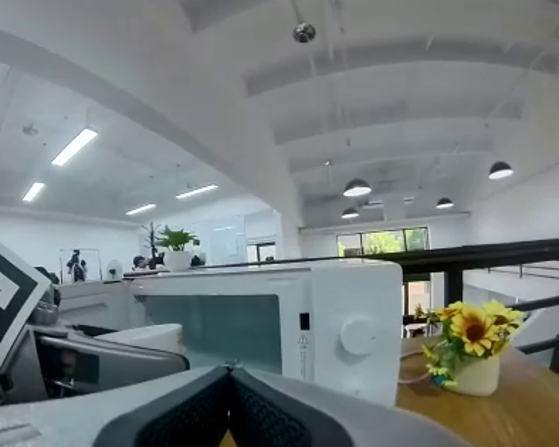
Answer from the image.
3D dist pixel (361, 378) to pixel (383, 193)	21.6 feet
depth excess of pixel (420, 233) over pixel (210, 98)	11.3 feet
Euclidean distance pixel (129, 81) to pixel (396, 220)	20.6 feet
